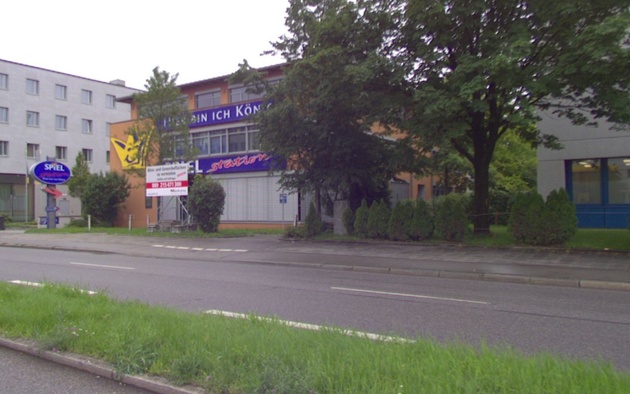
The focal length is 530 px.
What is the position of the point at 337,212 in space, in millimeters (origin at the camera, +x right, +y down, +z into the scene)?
(831, 585, 21095)

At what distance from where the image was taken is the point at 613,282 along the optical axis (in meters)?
11.9

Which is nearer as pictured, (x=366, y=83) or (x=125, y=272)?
(x=125, y=272)

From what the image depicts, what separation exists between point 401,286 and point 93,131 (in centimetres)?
5146

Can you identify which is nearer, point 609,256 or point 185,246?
point 609,256

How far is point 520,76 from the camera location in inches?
632

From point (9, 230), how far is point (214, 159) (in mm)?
17822

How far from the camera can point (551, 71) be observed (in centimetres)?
1713

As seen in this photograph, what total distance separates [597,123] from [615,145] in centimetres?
485

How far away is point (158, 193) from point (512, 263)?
56.6 ft

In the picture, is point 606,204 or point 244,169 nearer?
point 606,204

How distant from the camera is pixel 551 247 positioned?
16.6m

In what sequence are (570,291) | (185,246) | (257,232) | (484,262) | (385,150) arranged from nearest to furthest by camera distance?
(570,291) → (484,262) → (185,246) → (385,150) → (257,232)

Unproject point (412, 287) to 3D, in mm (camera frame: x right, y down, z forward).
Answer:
(1924, 1779, 11183)

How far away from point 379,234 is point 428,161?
5.13m

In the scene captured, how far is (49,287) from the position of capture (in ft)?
33.3

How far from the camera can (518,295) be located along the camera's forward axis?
10.3 meters

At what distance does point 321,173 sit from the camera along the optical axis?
21549 millimetres

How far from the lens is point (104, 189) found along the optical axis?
34.6 metres

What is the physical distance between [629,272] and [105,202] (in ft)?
101

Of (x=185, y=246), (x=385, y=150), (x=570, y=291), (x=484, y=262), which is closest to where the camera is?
(x=570, y=291)

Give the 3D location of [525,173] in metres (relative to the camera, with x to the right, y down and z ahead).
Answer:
(16.14, -1.83, 44.45)

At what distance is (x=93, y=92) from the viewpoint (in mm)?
55009
